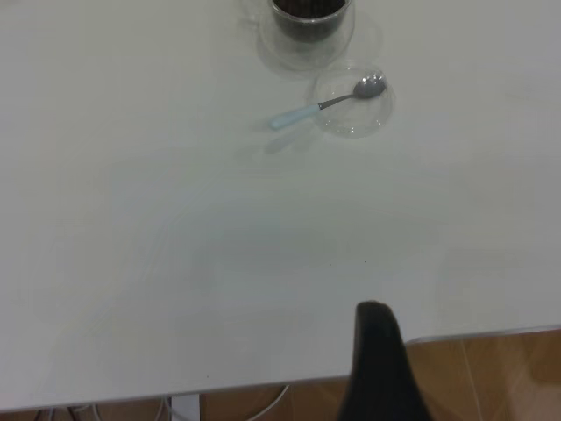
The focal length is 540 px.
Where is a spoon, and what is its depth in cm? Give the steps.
Pixel: (371, 87)
Endpoints: (270, 126), (385, 81)
Apparent span = √((385 − 270)² + (126 − 81)²) = 123 px
True span ≈ 13.4 cm
Depth = focal length × true span ÷ apparent span = 540 × 13.4 ÷ 123 = 58.8 cm
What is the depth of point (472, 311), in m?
0.47
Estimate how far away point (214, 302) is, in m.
0.48
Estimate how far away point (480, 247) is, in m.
0.50
